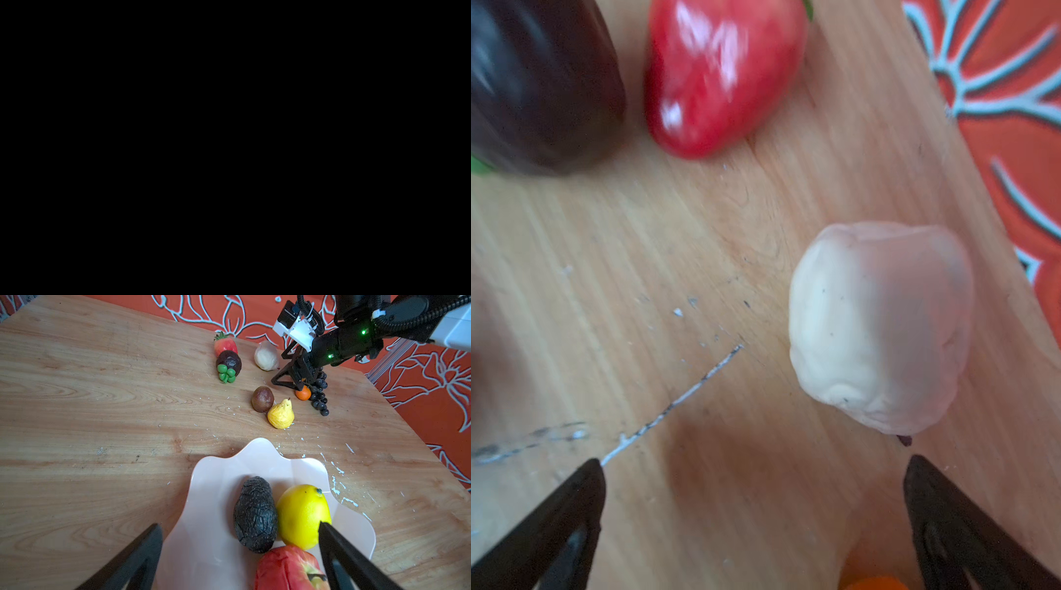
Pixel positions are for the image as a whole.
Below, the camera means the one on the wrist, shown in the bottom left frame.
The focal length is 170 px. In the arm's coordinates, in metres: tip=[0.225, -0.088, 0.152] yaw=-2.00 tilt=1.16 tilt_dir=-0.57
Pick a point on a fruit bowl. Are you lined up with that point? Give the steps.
Fruit bowl: at (216, 499)
Spot straight below the gripper: (205, 555)
Error right in the picture ≈ 0.007 m
Error up in the picture ≈ 0.058 m
Picture right, in the arm's axes = (cos(yaw), sin(yaw)) = (cos(-2.00), sin(-2.00)) = (-0.416, -0.909)
Picture up, in the arm's axes = (-sin(yaw), cos(yaw)) = (0.909, -0.416)
Move = error right × picture right + error up × picture up = 0.007 × (-0.416, -0.909) + 0.058 × (0.909, -0.416) = (0.050, -0.030) m
New position = tip + move = (0.225, -0.088) + (0.050, -0.030) = (0.275, -0.118) m
Length of the move = √(0.050² + (-0.030)²) = 0.058 m
Lined up (within 0.02 m)? 0.058 ≥ 0.02, so no
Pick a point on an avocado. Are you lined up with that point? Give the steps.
Avocado: at (254, 514)
Spot straight below the gripper: (205, 555)
Error right in the picture ≈ 0.046 m
Error up in the picture ≈ 0.034 m
Picture right, in the arm's axes = (cos(yaw), sin(yaw)) = (cos(-2.00), sin(-2.00)) = (-0.416, -0.909)
Picture up, in the arm's axes = (-sin(yaw), cos(yaw)) = (0.909, -0.416)
Move = error right × picture right + error up × picture up = 0.046 × (-0.416, -0.909) + 0.034 × (0.909, -0.416) = (0.012, -0.056) m
New position = tip + move = (0.225, -0.088) + (0.012, -0.056) = (0.237, -0.144) m
Length of the move = √(0.012² + (-0.056)²) = 0.057 m
Lined up (within 0.02 m)? 0.057 ≥ 0.02, so no
